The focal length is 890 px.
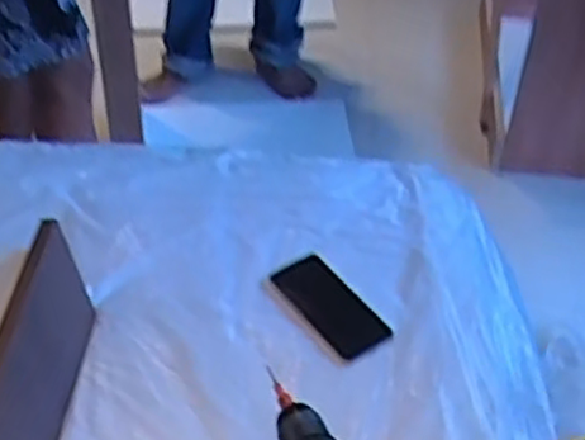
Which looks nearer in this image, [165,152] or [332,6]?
[165,152]

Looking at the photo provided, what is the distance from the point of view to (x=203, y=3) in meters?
1.94

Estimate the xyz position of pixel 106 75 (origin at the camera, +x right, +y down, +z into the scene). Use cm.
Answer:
(-32.6, -25.3, 156.7)

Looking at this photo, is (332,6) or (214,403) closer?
(214,403)

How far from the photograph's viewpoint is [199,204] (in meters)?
1.18

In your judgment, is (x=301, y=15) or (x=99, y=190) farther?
(x=301, y=15)

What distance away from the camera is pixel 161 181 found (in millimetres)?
1207

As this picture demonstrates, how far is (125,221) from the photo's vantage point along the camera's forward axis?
115.5cm

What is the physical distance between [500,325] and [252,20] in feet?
3.89

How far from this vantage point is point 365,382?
40.19 inches

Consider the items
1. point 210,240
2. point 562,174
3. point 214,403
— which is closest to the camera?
point 214,403

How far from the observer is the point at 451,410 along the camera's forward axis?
993 millimetres

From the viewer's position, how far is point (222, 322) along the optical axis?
1058 millimetres

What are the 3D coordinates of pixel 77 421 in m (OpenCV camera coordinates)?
(-0.237, 0.222, 0.970)

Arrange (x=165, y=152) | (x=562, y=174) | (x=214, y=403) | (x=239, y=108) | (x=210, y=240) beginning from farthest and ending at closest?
(x=239, y=108), (x=562, y=174), (x=165, y=152), (x=210, y=240), (x=214, y=403)

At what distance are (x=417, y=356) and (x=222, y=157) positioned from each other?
0.41 meters

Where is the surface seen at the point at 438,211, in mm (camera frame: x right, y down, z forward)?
(196, -12, 1202)

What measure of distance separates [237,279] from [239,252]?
0.05 meters

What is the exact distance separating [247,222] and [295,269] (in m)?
0.10

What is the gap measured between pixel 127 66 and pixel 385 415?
856mm

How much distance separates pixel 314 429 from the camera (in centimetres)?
74.6

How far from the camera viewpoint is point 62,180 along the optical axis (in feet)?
4.02

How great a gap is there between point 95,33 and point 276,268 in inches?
24.26
